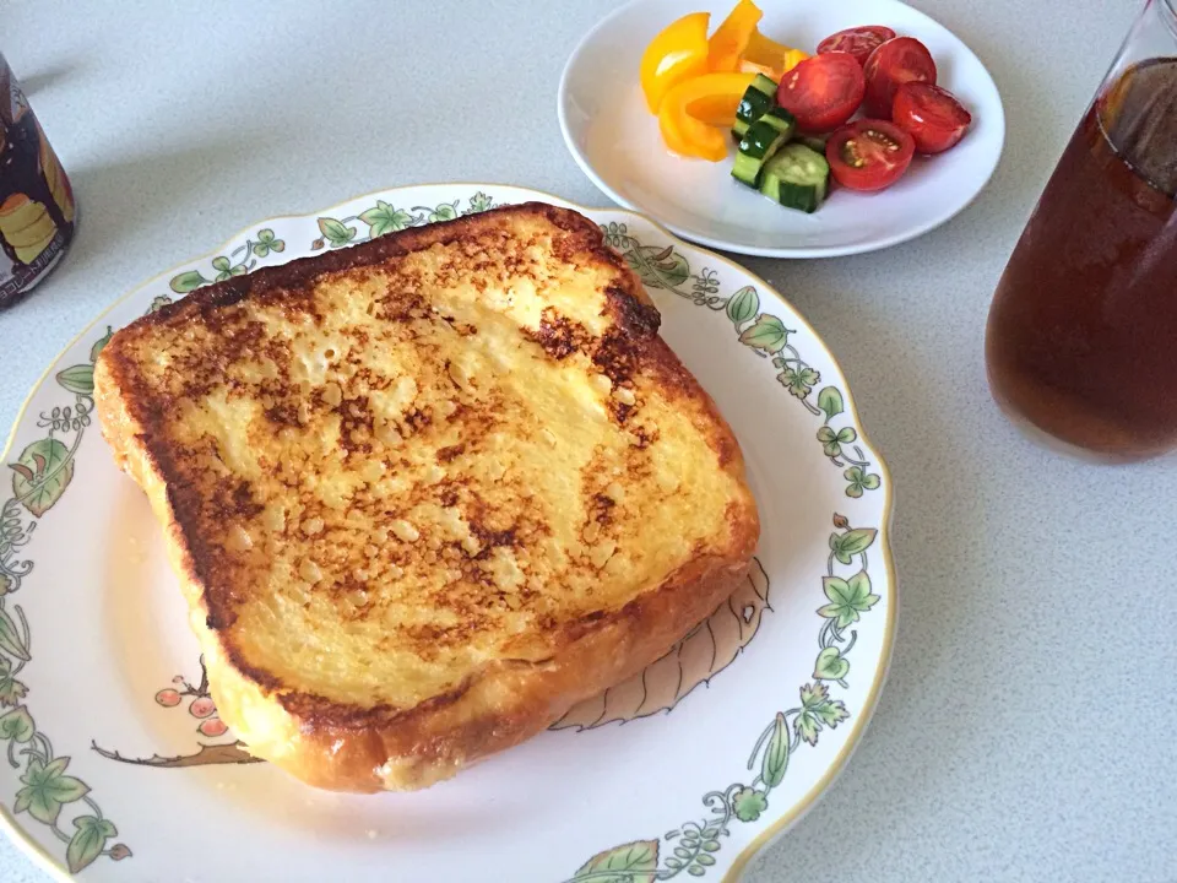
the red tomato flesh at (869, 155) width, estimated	1 inch.
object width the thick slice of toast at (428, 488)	5 inches.
